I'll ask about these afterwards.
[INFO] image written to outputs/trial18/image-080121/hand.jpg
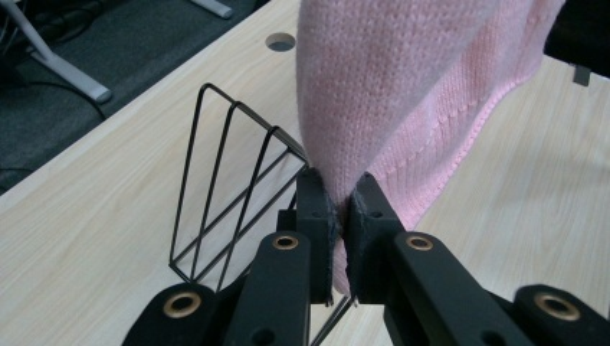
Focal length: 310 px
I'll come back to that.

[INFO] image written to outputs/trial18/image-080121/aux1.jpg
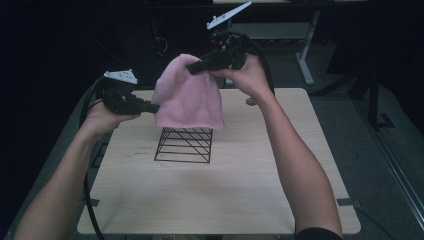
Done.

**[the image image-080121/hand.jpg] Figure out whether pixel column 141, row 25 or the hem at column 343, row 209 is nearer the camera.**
the hem at column 343, row 209

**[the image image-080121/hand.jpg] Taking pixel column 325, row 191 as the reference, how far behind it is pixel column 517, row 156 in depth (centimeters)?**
31.6 cm

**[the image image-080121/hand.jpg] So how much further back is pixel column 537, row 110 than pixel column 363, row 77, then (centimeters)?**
38.1 cm

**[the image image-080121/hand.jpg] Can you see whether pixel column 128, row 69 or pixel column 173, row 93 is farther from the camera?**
pixel column 128, row 69

